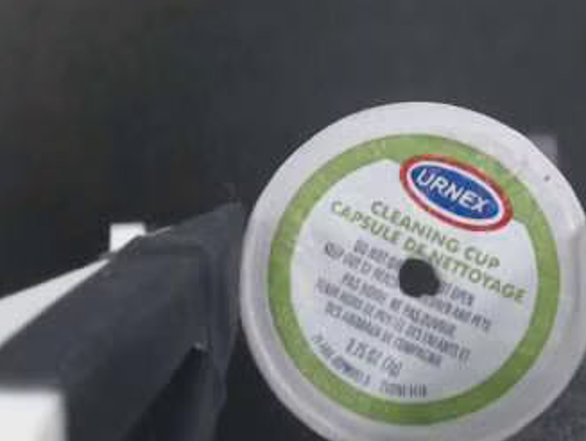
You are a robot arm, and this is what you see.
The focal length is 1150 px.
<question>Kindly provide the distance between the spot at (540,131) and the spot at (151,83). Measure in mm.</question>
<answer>About 106 mm</answer>
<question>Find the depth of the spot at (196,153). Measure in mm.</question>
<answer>About 309 mm</answer>
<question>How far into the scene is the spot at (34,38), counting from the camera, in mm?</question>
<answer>About 323 mm</answer>
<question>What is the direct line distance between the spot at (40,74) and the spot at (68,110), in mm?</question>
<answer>About 14 mm</answer>
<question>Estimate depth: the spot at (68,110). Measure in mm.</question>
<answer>About 315 mm</answer>
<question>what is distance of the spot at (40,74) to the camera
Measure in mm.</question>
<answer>About 319 mm</answer>
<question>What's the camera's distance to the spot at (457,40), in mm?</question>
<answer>About 317 mm</answer>
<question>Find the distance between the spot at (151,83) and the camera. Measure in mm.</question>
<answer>About 317 mm</answer>
